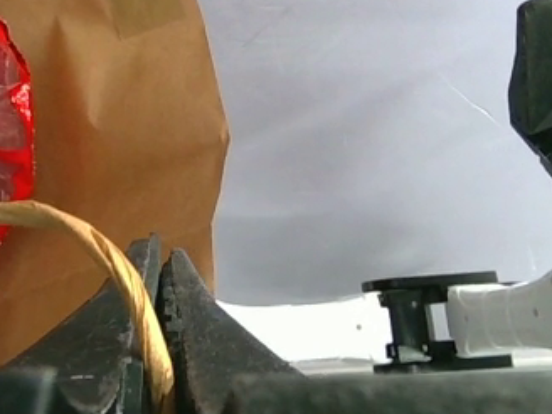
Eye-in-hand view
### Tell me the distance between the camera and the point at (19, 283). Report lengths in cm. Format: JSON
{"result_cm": 33.8}

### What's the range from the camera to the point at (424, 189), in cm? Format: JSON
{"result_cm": 76.5}

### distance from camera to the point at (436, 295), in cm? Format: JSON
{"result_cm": 67.1}

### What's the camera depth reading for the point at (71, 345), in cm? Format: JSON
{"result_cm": 8.6}

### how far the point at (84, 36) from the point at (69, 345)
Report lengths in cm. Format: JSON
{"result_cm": 29.8}

